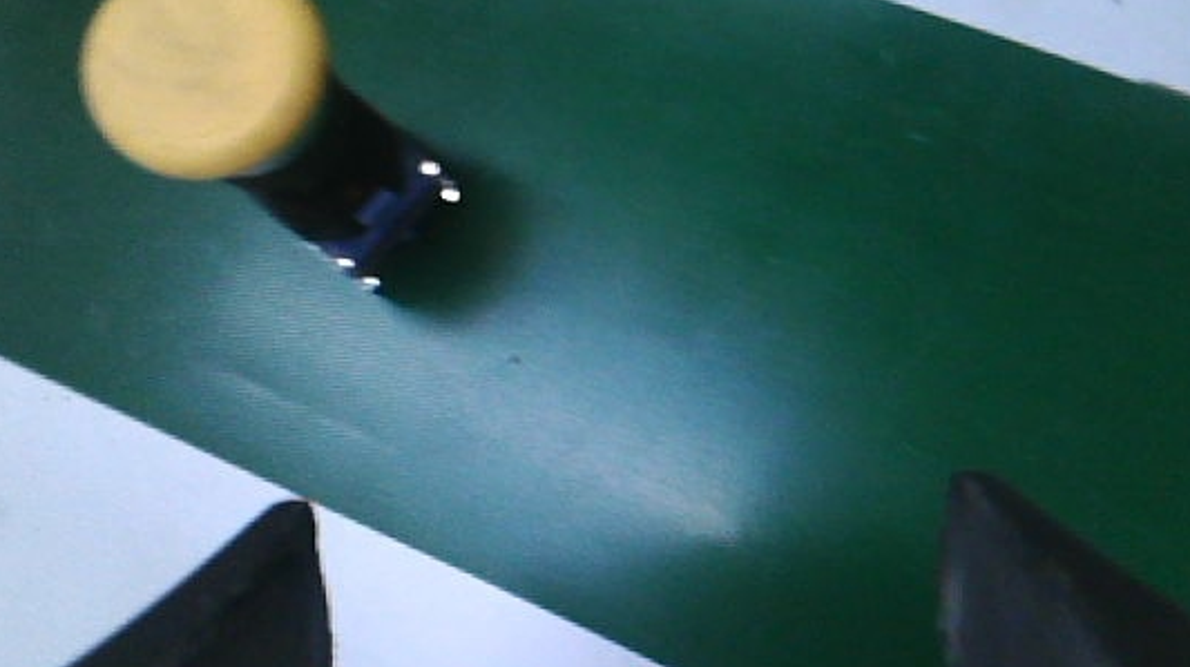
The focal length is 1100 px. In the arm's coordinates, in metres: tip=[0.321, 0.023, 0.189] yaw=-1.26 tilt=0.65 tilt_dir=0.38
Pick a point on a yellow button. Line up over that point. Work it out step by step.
Yellow button: at (206, 47)
Spot straight below the gripper: (679, 588)
Error right in the image ≈ -0.065 m
Error up in the image ≈ 0.076 m
Image right, in the arm's axes = (cos(yaw), sin(yaw)) = (cos(-1.26), sin(-1.26)) = (0.306, -0.952)
Image up, in the arm's axes = (-sin(yaw), cos(yaw)) = (0.952, 0.306)
Move = error right × image right + error up × image up = -0.065 × (0.306, -0.952) + 0.076 × (0.952, 0.306) = (0.052, 0.085) m
New position = tip + move = (0.321, 0.023) + (0.052, 0.085) = (0.373, 0.108) m
Distance to move = √(0.052² + 0.085²) = 0.100 m
Lined up to begin with (within 0.02 m)? 0.100 ≥ 0.02, so no
